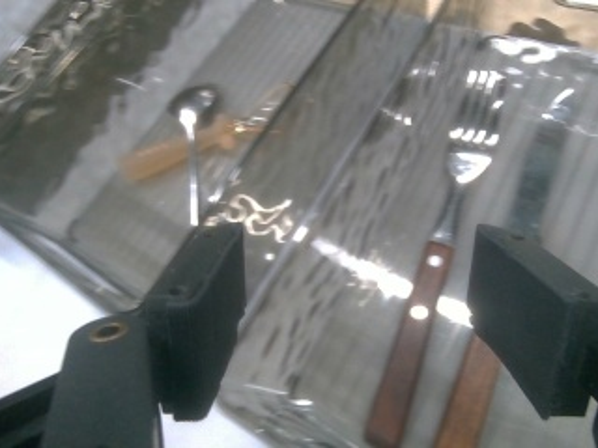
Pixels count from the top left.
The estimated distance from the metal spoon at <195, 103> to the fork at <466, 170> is 0.188 m.
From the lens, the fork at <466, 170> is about 0.226 m away.
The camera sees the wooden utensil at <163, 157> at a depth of 0.277 m.
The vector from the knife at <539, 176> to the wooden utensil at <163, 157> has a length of 0.230 m.
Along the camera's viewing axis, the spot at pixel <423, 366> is 0.191 m out.
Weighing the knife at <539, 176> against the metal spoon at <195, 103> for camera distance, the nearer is the knife.
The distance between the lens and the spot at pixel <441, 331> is 0.195 m.
